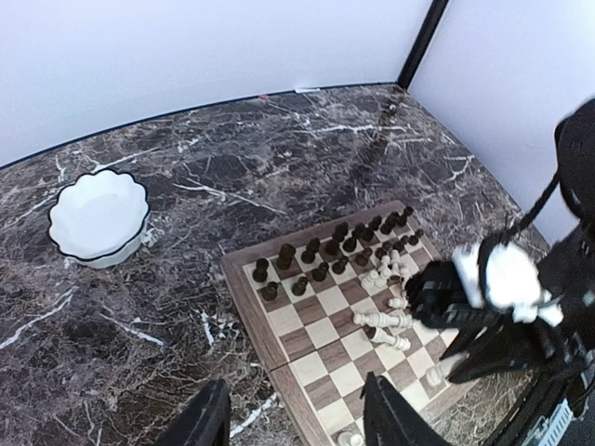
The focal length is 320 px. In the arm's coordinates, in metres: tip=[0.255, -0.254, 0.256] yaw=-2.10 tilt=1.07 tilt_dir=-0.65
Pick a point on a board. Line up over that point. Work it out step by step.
Board: at (317, 357)
Where the gripper would land: (243, 417)
Gap right in the picture ≈ 0.072 m
Gap up in the picture ≈ 0.064 m
Picture right, in the arm's axes = (cos(yaw), sin(yaw)) = (cos(-2.10), sin(-2.10)) = (-0.505, -0.863)
Picture up, in the arm's axes = (-sin(yaw), cos(yaw)) = (0.863, -0.505)
Move = gap right × picture right + gap up × picture up = 0.072 × (-0.505, -0.863) + 0.064 × (0.863, -0.505) = (0.019, -0.094) m
New position = tip + move = (0.255, -0.254) + (0.019, -0.094) = (0.274, -0.348) m
Distance to move = √(0.019² + (-0.094)²) = 0.096 m
Lined up before the move (within 0.02 m)? 0.096 ≥ 0.02, so no
